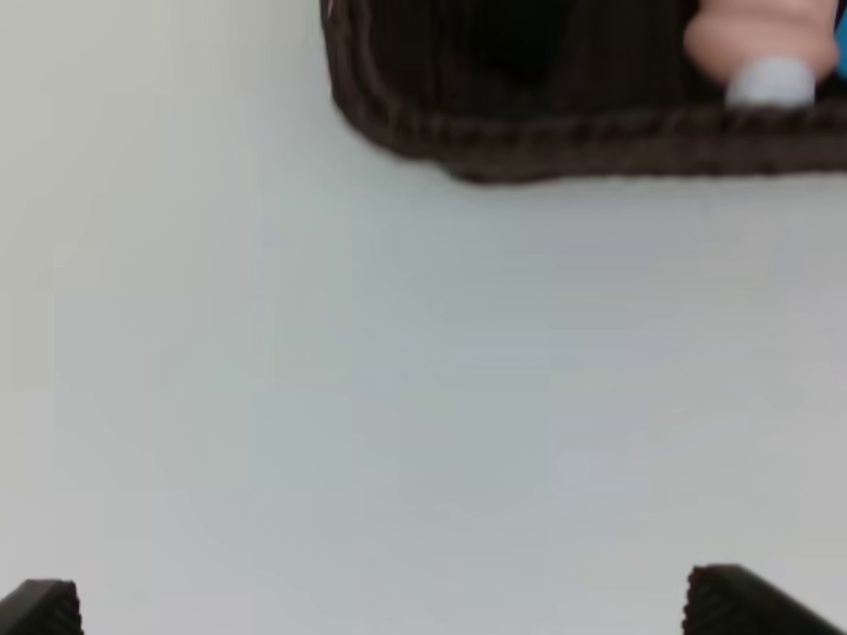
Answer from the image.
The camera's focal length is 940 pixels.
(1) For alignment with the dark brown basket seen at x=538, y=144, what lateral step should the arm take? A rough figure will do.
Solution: 5cm right
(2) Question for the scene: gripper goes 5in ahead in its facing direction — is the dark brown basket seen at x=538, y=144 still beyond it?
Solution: Yes
